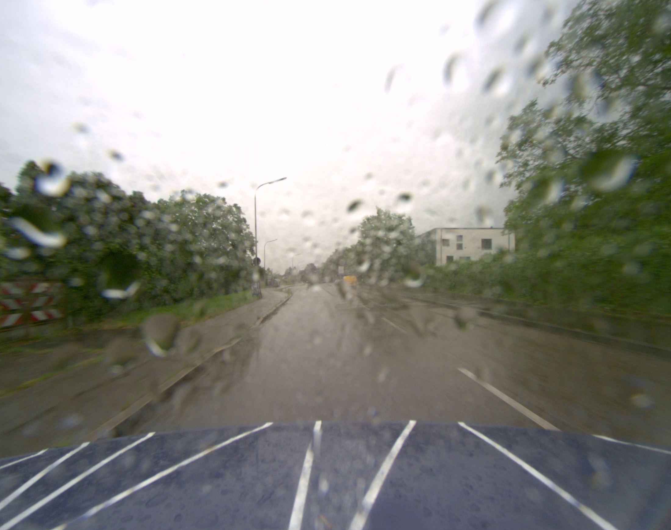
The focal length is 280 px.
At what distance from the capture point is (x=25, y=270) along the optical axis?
767cm

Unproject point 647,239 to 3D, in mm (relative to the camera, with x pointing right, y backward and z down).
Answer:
(9025, -8742, -688)

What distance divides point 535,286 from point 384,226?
139ft

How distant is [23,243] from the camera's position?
7374 mm

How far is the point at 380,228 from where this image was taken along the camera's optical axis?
54666mm

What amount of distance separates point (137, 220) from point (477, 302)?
63.2 ft

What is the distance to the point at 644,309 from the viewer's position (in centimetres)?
838

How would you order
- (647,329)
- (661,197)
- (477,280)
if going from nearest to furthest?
(647,329) < (661,197) < (477,280)

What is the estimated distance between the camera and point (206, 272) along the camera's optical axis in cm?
1904

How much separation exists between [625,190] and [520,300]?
724cm

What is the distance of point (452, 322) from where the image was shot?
10289mm

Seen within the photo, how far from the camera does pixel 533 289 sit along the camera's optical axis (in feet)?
42.5

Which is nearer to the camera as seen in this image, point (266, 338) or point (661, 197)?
point (266, 338)

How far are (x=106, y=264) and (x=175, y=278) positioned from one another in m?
5.31

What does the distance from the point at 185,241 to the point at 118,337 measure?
9.63 meters

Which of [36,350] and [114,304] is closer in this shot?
[36,350]

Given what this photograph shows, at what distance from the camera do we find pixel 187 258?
15.3 m

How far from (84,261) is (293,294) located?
2072 cm

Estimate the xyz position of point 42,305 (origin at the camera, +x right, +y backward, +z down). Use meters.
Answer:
(-7.70, -6.77, 1.06)

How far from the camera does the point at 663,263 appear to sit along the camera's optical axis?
7.92 meters

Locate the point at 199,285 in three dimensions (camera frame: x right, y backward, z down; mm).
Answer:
(-9400, -18543, 1435)

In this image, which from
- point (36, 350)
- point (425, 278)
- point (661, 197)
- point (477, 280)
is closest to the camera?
point (36, 350)

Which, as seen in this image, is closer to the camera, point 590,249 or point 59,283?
point 59,283
